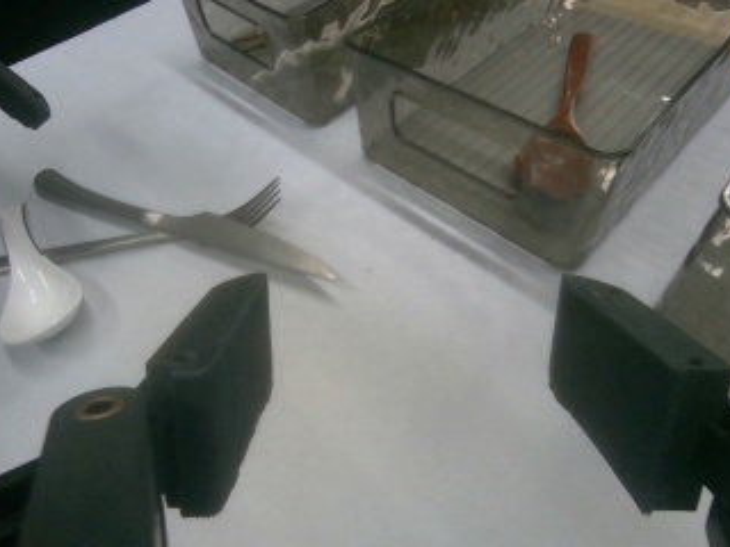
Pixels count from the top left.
In the actual world, the surface at (96, 270) is how far from the surface at (149, 265)? 3.1 cm
what depth is the surface at (240, 176) at 31.8 cm
How much more distant than the surface at (528, 504) is the surface at (23, 224)? 10.7 cm
Say which is nearer to the lens: the surface at (612, 347) or the surface at (375, 327). the surface at (612, 347)
